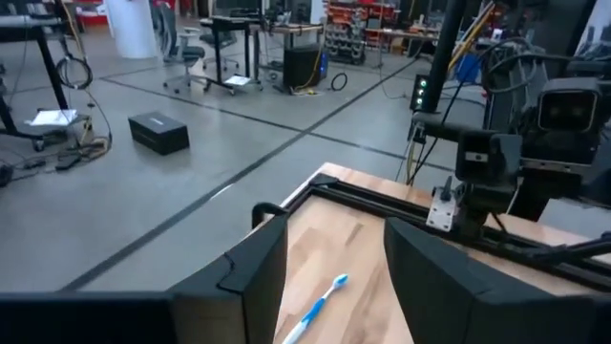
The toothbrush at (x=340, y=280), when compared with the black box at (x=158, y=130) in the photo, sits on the right.
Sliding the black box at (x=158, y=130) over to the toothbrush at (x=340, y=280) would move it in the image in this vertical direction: down.
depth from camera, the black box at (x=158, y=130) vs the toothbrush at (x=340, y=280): farther
